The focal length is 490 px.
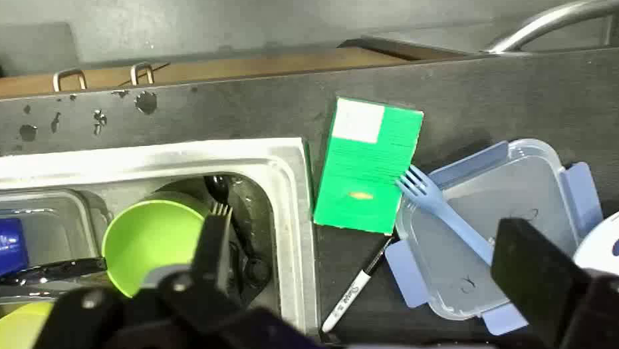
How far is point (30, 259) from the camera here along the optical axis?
572 mm

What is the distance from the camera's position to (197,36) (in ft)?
4.05

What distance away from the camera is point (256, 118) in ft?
1.54

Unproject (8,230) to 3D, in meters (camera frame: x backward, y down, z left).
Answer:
(-0.545, 0.065, 0.351)

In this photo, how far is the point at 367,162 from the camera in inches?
18.41

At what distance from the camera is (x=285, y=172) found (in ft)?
1.58

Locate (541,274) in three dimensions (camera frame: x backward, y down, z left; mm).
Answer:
(-137, 27, -63)

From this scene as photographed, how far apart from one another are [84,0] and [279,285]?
1.02m

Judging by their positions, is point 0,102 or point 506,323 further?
point 506,323

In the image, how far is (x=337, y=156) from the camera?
0.47 m

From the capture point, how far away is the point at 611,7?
0.59m

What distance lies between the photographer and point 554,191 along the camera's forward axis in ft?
1.62

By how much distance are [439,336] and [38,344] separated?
19.73 inches

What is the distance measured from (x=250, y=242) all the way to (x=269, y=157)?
183 mm

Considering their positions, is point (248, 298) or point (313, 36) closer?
point (248, 298)

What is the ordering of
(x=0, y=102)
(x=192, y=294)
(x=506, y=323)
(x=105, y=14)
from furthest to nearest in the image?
(x=105, y=14) → (x=506, y=323) → (x=0, y=102) → (x=192, y=294)

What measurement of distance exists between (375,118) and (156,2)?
3.104 ft

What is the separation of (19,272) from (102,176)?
0.646ft

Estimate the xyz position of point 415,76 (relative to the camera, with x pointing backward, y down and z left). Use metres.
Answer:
(-0.467, -0.091, -0.099)

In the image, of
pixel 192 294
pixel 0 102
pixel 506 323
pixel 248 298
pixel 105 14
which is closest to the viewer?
pixel 192 294

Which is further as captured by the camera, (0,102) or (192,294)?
(0,102)

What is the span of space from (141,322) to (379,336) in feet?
1.52

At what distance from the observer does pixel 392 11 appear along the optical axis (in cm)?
125.9
